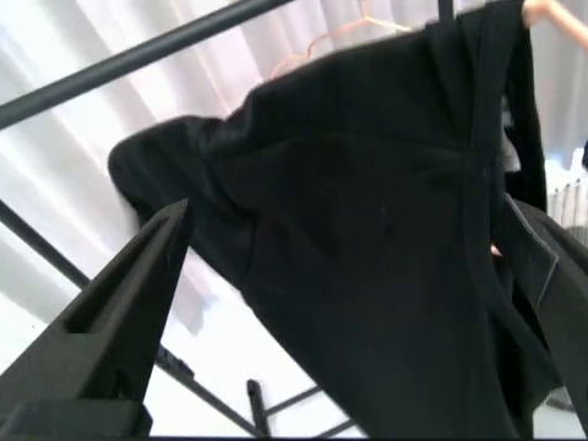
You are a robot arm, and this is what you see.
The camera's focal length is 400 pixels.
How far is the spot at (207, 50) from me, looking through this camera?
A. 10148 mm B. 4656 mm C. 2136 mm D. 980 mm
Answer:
D
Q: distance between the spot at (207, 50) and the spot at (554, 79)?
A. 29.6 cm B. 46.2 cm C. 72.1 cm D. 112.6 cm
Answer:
D
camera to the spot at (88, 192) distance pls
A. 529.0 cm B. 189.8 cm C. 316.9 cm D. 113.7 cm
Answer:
D
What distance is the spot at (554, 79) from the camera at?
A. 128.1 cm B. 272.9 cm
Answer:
A
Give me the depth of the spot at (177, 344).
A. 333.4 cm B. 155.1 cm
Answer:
B
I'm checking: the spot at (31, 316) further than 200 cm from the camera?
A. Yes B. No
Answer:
B
